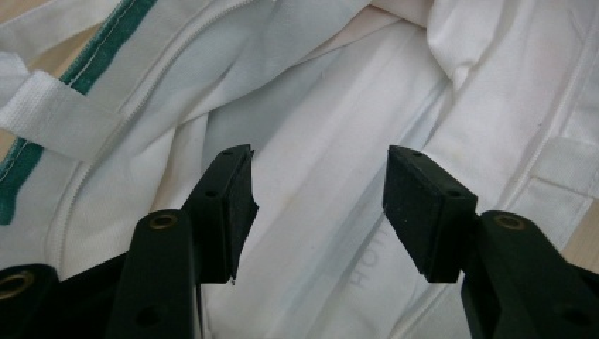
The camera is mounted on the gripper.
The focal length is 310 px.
range delta the spot at pixel (581, 55) minus the spot at pixel (165, 245) (centimeters): 9
the spot at pixel (462, 253) depth (from camera) (centimeters): 8
3D dist the spot at pixel (445, 257) to the spot at pixel (127, 65) (centimeters): 14
the spot at pixel (257, 143) ↔ the spot at pixel (581, 55) distance (centimeters): 18
d(the spot at pixel (462, 253), the spot at pixel (348, 96)) (centimeters): 14
farther object (the spot at pixel (348, 96) | the spot at pixel (127, 65)): spot at pixel (348, 96)
more remote of the spot at pixel (257, 143) and the spot at pixel (445, 257): spot at pixel (257, 143)
